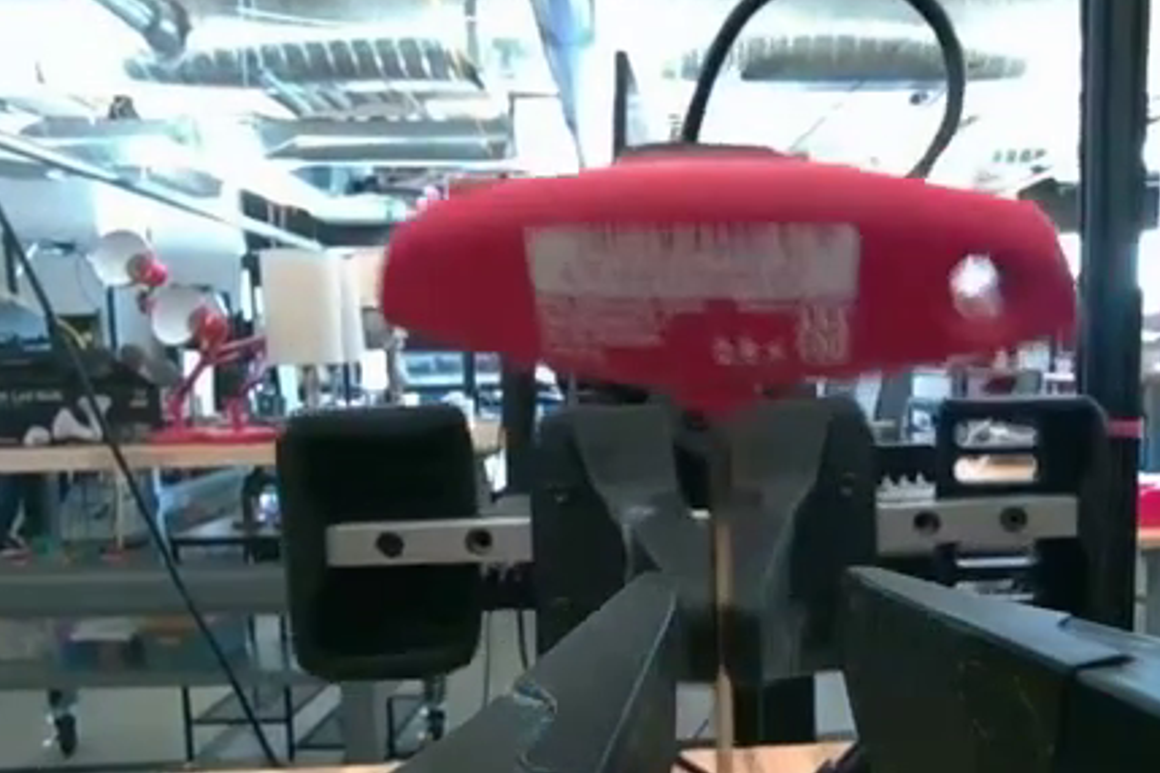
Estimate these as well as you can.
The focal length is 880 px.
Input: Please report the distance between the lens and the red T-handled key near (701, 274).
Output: Its depth is about 9.4 centimetres.
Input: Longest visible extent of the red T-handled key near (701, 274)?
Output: It's 7.4 centimetres long.
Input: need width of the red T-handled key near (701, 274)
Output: Looks like 2.9 centimetres.
